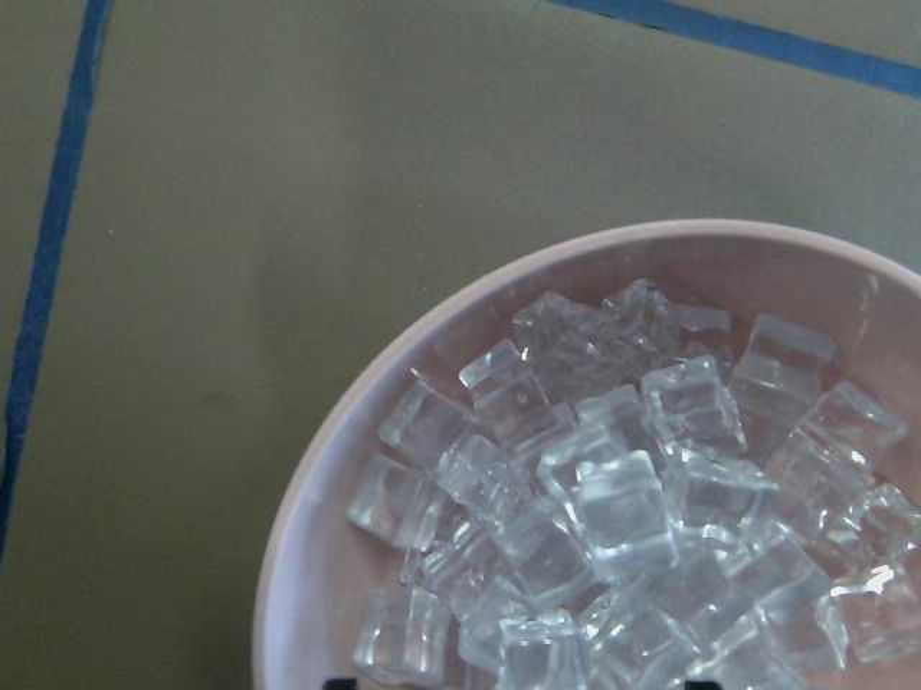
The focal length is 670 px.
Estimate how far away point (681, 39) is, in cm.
23.6
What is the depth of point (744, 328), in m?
0.198
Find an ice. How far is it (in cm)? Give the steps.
Pixel: (405, 624)
Edge pixels: (361, 630), (444, 640)
Apparent span = √((444 - 361)² + (640 - 630)²) = 84 px
Real span ≈ 2.6 cm
Depth = focal length × real span / apparent span = 670 × 2.6 / 84 = 20.7 cm
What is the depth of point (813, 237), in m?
0.145
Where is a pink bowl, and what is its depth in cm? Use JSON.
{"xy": [810, 279], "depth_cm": 16.3}
